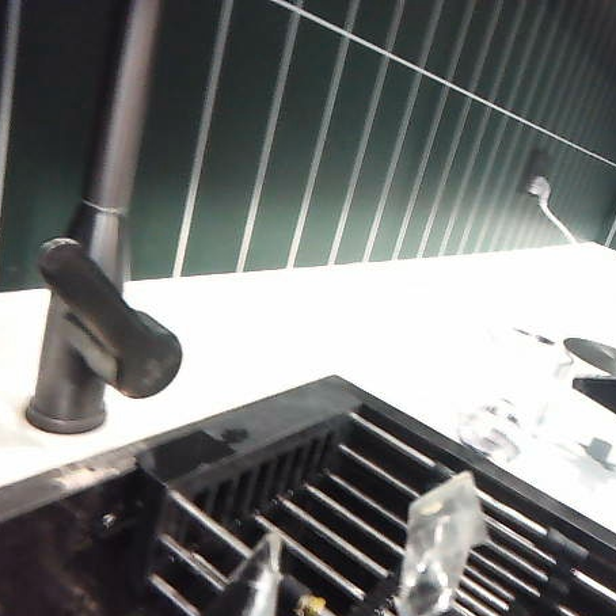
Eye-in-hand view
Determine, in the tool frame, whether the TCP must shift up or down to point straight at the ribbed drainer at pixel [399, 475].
down
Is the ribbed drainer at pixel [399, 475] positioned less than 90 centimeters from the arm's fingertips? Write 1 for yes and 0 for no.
1
